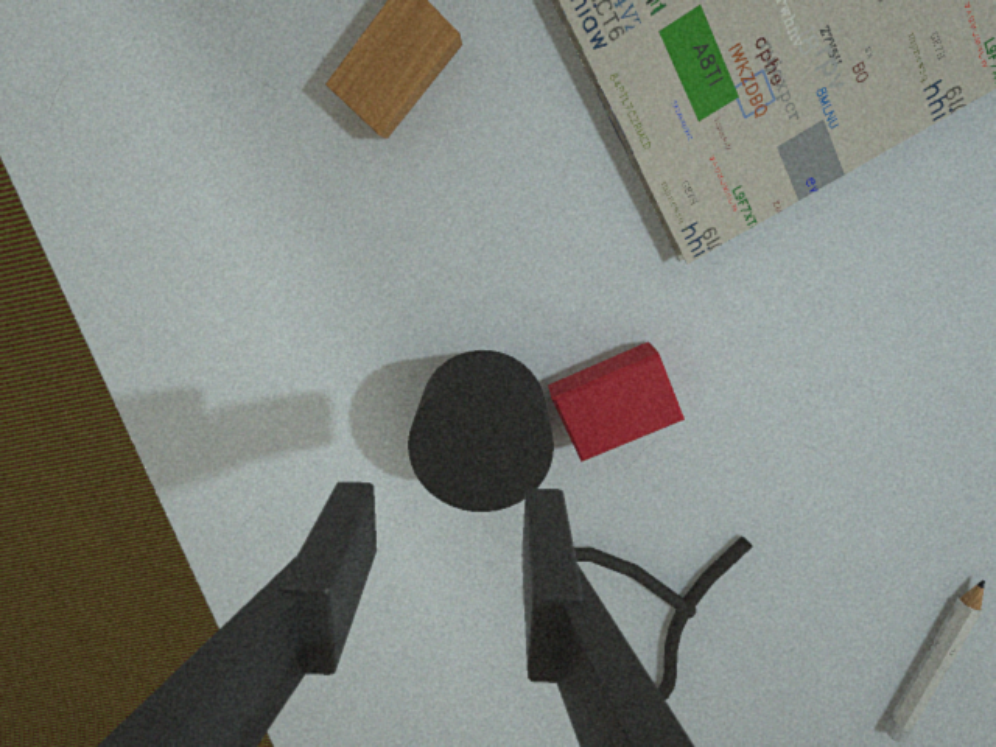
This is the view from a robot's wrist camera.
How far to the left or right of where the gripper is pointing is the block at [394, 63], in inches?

0.9 inches left

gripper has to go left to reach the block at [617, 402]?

no

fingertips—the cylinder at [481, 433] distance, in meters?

0.064 meters

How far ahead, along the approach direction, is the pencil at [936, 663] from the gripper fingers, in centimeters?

9.5 centimeters

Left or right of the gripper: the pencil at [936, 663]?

right

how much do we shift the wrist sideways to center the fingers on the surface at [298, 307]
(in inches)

2.7 inches left

